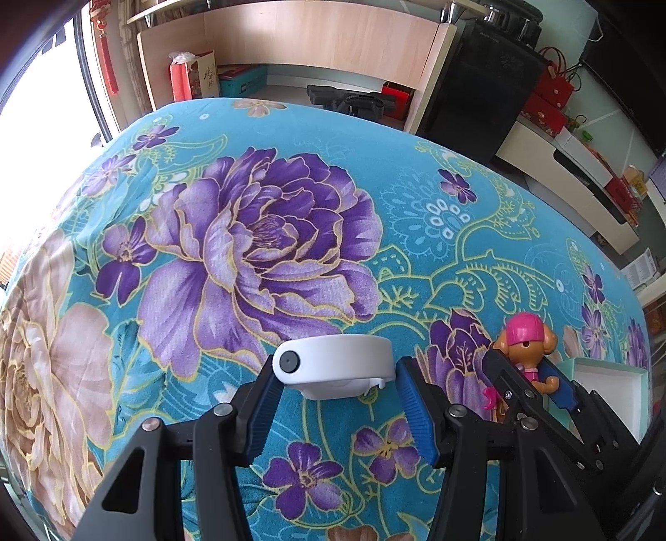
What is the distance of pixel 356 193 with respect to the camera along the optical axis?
206 mm

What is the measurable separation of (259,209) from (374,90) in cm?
142.1

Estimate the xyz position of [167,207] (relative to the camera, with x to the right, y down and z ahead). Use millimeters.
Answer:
(-145, -73, 174)

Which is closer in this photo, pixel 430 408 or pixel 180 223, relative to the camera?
pixel 430 408

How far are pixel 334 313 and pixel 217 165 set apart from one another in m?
0.182

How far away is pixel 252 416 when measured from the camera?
2.92 inches

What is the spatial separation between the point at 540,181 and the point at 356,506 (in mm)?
1489

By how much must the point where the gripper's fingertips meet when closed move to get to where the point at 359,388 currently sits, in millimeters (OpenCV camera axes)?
(12, 19, 7)

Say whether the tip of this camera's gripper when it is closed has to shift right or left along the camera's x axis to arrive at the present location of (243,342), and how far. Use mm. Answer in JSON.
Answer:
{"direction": "left", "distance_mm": 57}

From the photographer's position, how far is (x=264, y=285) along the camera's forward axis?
0.532 feet

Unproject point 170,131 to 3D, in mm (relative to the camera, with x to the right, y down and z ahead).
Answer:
(-212, -206, 224)

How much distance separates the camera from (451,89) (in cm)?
72.3

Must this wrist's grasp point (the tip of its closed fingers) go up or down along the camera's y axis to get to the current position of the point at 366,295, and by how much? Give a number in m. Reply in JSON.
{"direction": "up", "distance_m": 0.033}

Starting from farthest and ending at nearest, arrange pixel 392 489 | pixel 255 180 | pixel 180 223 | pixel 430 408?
pixel 255 180, pixel 180 223, pixel 392 489, pixel 430 408

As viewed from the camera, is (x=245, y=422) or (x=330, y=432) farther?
(x=330, y=432)

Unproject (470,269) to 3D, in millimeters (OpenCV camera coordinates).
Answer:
(109, -20, 191)

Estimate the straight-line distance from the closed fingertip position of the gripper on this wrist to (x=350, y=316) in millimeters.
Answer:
38

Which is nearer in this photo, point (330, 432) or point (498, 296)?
point (330, 432)

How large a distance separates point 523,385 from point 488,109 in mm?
1168

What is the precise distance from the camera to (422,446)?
0.239 ft

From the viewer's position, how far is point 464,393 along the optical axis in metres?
0.152

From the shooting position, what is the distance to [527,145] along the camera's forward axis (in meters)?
0.792

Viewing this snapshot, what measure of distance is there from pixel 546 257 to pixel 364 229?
21.3 cm

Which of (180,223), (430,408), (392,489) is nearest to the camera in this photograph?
(430,408)

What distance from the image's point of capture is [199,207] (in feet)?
0.588

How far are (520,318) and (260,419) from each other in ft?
0.565

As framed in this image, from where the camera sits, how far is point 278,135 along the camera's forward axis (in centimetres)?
23.1
